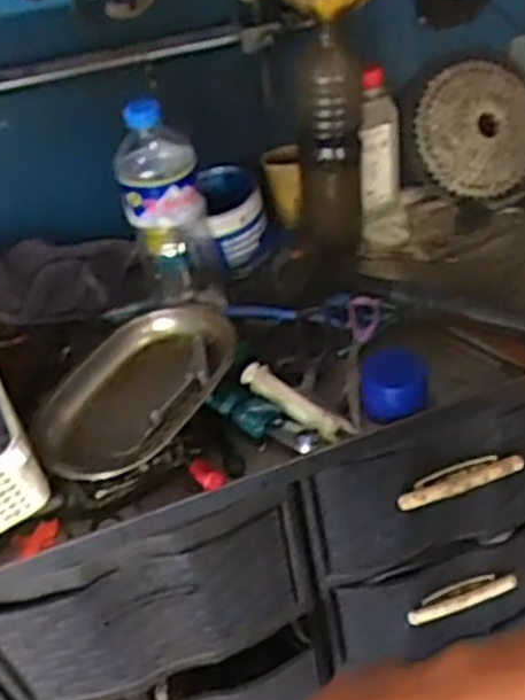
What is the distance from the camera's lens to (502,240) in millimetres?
979

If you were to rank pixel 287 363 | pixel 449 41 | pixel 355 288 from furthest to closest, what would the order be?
1. pixel 449 41
2. pixel 355 288
3. pixel 287 363

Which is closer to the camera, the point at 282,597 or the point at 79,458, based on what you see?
the point at 79,458

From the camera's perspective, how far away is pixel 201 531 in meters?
0.75

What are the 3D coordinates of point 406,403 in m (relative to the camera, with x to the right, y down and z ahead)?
(0.134, 0.050, 0.752)

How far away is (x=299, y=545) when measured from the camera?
84.8 cm

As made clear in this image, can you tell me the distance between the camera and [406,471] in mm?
831

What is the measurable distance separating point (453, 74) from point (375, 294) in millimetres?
334

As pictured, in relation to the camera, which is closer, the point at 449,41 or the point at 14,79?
the point at 14,79

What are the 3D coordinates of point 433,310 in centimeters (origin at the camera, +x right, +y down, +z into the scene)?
(18.5, -4.3, 87.8)

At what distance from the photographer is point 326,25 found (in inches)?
33.20

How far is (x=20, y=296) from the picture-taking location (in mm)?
923

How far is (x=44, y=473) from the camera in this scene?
716 millimetres

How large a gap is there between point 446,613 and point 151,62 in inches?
28.15

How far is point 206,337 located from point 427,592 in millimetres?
418

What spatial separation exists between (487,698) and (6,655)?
0.59 m

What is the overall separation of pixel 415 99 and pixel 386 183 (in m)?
0.10

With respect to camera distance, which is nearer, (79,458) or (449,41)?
(79,458)

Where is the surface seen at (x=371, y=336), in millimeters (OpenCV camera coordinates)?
(116, -14, 866)

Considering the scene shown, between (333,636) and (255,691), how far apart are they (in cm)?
12.2

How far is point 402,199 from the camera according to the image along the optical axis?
3.510 ft

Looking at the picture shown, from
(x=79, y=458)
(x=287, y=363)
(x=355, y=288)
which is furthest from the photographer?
(x=355, y=288)

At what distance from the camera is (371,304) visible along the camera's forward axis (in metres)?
0.90
